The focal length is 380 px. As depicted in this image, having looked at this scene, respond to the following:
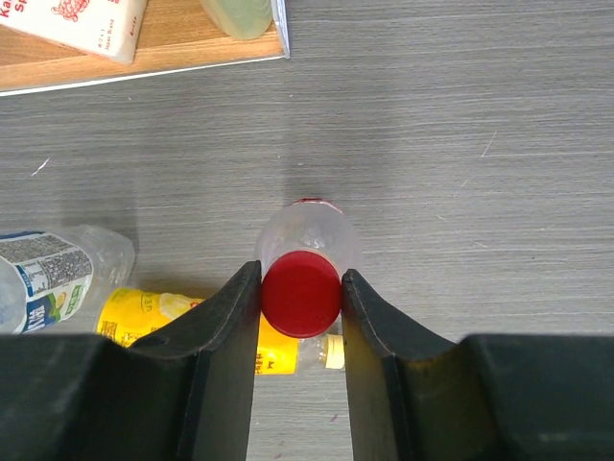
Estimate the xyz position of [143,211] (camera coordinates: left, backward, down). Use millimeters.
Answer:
(162, -368, -18)

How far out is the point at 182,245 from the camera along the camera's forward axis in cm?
37.0

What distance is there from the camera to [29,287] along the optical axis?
0.752ft

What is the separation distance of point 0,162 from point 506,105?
0.492m

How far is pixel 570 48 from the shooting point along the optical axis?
0.341m

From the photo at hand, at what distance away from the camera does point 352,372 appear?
4.22 inches

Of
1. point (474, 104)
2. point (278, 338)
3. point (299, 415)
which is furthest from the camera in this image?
point (299, 415)

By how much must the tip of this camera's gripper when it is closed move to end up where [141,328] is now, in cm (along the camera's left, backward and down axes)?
(13.6, -16.2, 6.4)

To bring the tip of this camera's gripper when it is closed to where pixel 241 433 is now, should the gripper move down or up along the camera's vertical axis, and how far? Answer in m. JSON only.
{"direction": "down", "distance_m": 0.038}

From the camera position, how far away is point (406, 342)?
7.6 cm

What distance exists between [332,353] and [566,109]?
12.35 inches

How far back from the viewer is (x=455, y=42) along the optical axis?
1.128ft

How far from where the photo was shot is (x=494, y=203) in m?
0.357

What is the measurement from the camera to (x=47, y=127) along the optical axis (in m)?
0.362

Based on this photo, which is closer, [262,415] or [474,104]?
[474,104]

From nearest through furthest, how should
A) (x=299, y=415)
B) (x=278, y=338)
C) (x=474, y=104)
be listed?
(x=278, y=338) → (x=474, y=104) → (x=299, y=415)

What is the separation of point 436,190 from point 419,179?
2.0cm

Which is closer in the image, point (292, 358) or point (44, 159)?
point (292, 358)

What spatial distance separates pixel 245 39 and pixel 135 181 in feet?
0.555

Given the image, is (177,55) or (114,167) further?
(114,167)

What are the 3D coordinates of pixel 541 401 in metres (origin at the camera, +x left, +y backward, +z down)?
(-0.019, -0.031, 0.014)

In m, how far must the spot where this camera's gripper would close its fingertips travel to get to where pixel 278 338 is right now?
0.195

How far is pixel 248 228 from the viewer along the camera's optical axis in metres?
0.367

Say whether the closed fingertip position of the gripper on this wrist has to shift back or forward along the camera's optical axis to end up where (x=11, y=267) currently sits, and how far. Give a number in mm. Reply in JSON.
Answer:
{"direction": "forward", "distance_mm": 75}

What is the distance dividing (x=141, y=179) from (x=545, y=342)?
15.08 inches

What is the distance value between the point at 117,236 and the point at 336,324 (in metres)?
0.229

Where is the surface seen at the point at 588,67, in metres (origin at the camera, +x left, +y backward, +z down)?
(-0.258, -0.343, -0.150)
